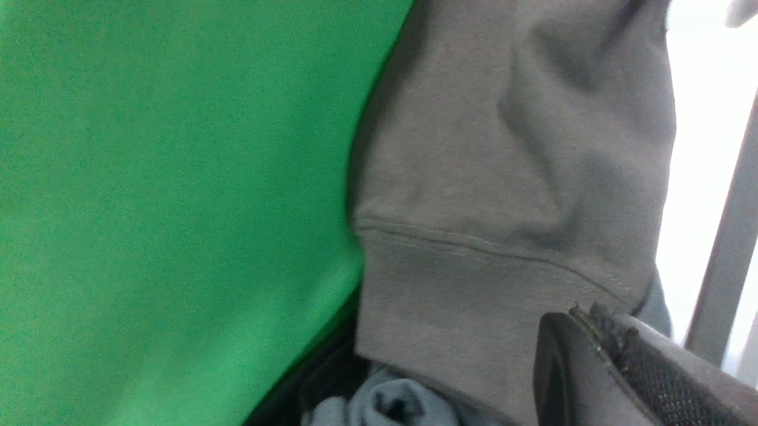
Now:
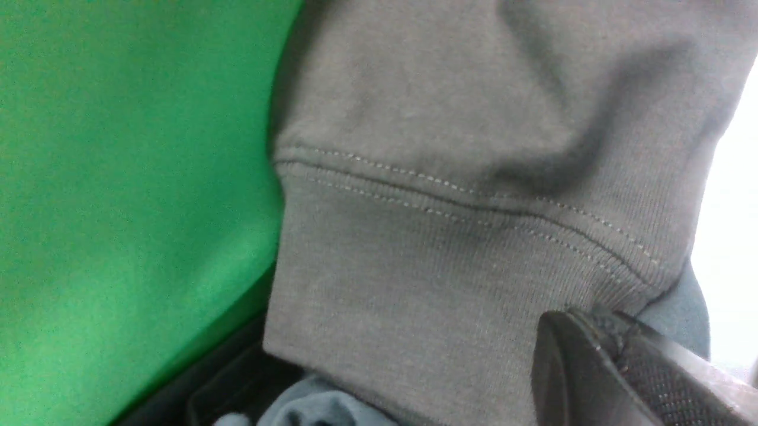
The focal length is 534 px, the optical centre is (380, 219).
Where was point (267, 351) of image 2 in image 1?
[358, 354]
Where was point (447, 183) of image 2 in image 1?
[482, 240]
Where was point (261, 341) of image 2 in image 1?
[353, 346]
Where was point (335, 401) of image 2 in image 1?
[405, 385]
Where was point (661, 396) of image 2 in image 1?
on the gripper
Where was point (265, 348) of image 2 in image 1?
[357, 352]
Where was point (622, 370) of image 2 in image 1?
on the gripper
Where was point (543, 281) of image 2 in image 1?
[548, 301]
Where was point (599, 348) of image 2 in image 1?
on the gripper
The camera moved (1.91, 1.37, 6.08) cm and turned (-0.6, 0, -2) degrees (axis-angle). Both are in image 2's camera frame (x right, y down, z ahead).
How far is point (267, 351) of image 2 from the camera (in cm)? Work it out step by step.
In image 1: (358, 354)
Lens distortion: small
Corrected for the turn = (358, 354) rotated by (0.6, 0, 2) degrees = (353, 347)
Parallax in x = 353 - 267 = 86 px
Pixels from centre = 353 - 380 = -27 px
Depth = (focal length × move right - pixels from centre × move ahead) / parallax = (534 × 1.91 - (-27) × 6.08) / 86 = (1019.94 - (-164.16)) / 86 = 1184.1 / 86 = 13.8 cm
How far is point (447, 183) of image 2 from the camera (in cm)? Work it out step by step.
In image 1: (482, 240)
Lens distortion: small
Corrected for the turn = (482, 240) rotated by (0.6, 0, 2) degrees = (481, 238)
Parallax in y = 238 - 183 = 55 px
Pixels from centre = 238 - 219 = 19 px
Depth = (focal length × move down - pixels from centre × move ahead) / parallax = (534 × 1.37 - 19 × 6.08) / 55 = (731.58 - 115.52) / 55 = 616.06 / 55 = 11.2 cm
